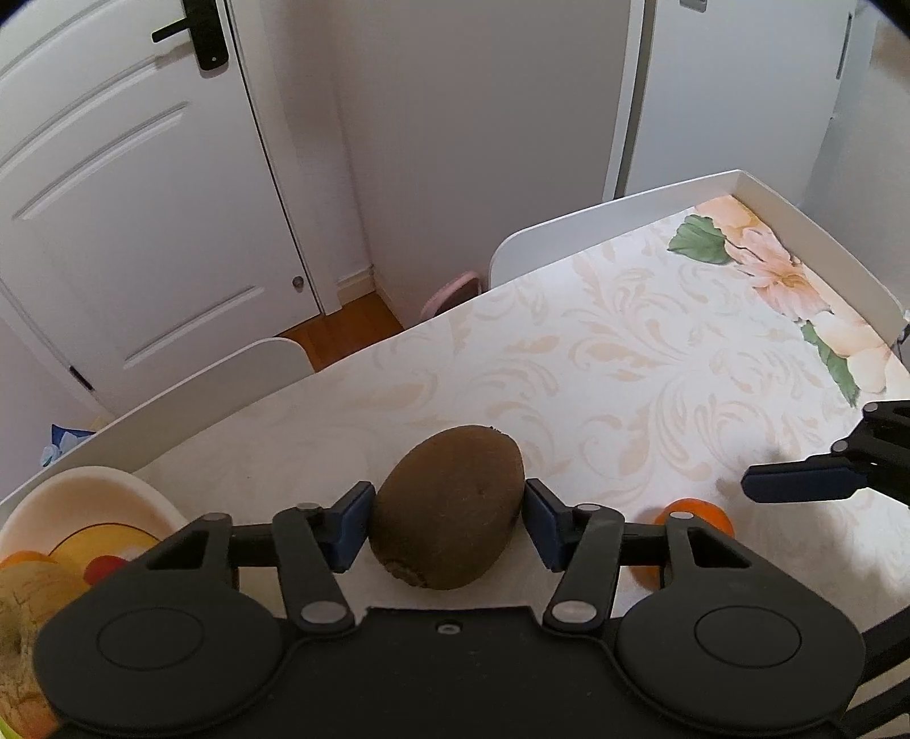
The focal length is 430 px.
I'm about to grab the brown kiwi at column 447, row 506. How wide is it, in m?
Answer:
That'd be about 0.05 m.
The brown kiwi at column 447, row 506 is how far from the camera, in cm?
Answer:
Somewhere near 13 cm.
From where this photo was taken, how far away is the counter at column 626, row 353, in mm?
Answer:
The counter at column 626, row 353 sits about 209 mm away.
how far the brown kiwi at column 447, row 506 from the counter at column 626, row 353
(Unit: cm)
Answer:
That's roughly 14 cm.
